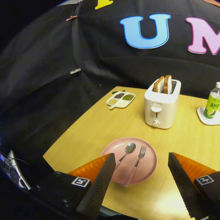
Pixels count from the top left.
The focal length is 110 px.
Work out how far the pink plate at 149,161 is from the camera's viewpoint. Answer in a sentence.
The pink plate at 149,161 has a depth from the camera of 12.1 inches.

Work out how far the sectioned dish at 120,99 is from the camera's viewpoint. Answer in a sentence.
The sectioned dish at 120,99 has a depth from the camera of 27.3 inches.

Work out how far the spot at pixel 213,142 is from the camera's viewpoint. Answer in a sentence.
The spot at pixel 213,142 has a depth from the camera of 10.2 inches.

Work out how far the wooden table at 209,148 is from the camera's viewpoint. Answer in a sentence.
The wooden table at 209,148 has a depth from the camera of 9.8 inches.

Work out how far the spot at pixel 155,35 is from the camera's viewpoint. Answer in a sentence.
The spot at pixel 155,35 has a depth from the camera of 18.5 inches.

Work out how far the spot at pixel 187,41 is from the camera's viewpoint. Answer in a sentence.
The spot at pixel 187,41 has a depth from the camera of 15.0 inches.

